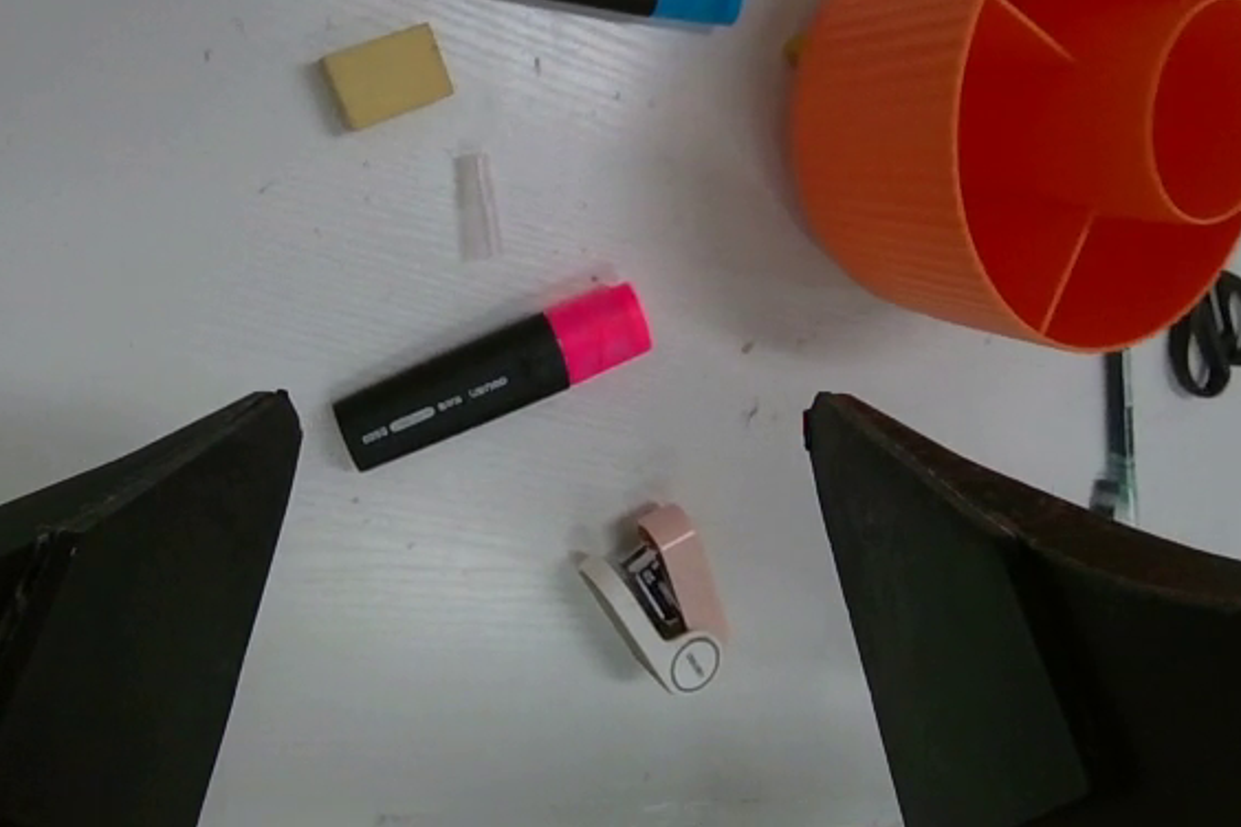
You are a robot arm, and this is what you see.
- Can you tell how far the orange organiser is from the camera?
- 246 mm
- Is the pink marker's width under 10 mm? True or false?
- false
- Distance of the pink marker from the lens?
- 280 mm
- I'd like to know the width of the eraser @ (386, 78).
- 21 mm
